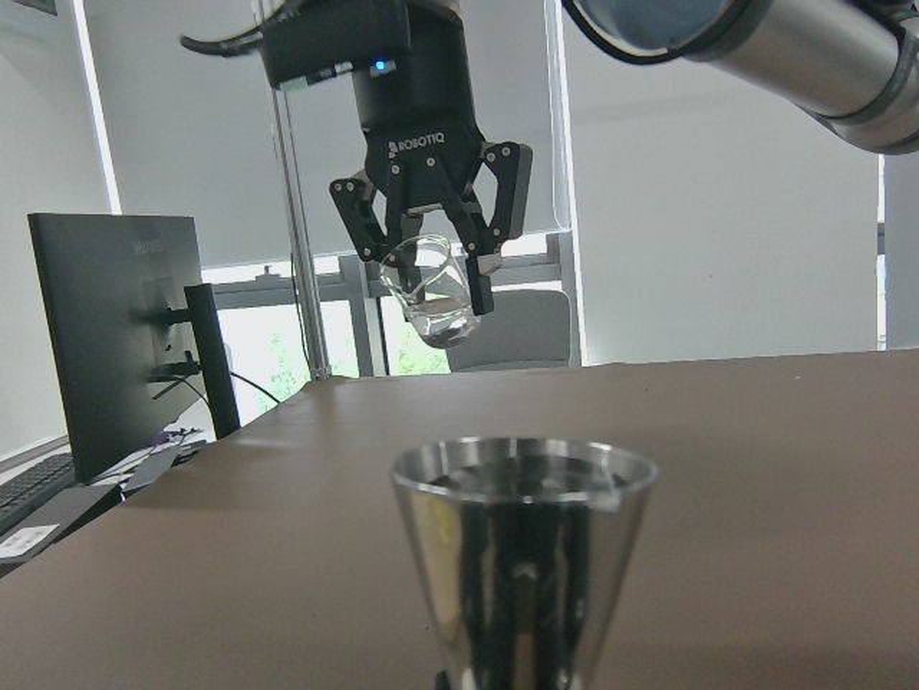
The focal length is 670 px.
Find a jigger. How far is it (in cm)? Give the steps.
Pixel: (521, 525)
Edges: (417, 564), (626, 564)
Apparent span = 626 − 417 = 209 px
Actual span ≈ 5.1 cm
Depth = focal length × actual span / apparent span = 670 × 5.1 / 209 = 16.3 cm
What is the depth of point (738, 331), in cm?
222.2
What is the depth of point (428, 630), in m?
0.487
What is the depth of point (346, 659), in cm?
46.3
